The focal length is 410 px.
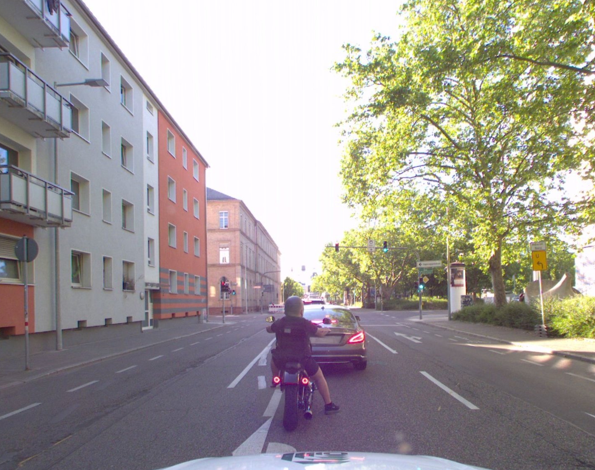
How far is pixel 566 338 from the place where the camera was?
1318cm

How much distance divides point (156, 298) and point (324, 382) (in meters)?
18.9

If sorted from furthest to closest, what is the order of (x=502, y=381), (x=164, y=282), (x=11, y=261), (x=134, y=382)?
1. (x=164, y=282)
2. (x=11, y=261)
3. (x=134, y=382)
4. (x=502, y=381)

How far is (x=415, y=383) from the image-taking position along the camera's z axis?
6994 millimetres

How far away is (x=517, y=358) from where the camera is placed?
997 centimetres

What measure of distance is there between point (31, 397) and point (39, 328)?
643 cm

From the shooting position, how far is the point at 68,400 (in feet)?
21.8

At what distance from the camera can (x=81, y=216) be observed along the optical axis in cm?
1541

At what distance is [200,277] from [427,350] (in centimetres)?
2157

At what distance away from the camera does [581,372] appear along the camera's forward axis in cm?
793

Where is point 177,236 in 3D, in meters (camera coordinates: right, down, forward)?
(-7.40, 0.17, 25.75)

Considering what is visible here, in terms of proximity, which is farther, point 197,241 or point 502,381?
point 197,241

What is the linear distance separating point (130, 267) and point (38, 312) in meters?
6.94

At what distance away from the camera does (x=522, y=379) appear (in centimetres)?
722

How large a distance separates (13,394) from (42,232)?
283 inches

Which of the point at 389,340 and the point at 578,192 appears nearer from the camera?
the point at 389,340

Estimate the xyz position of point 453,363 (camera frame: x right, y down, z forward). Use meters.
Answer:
(3.71, 3.00, 9.19)

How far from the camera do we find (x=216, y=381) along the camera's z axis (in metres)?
7.70

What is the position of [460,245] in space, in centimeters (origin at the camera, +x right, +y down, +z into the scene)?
(2051, 142, 5061)

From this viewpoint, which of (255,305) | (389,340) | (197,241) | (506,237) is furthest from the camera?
(255,305)

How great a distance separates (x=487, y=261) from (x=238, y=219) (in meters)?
33.6

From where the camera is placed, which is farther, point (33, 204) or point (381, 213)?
point (381, 213)

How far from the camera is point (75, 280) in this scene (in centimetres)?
1550
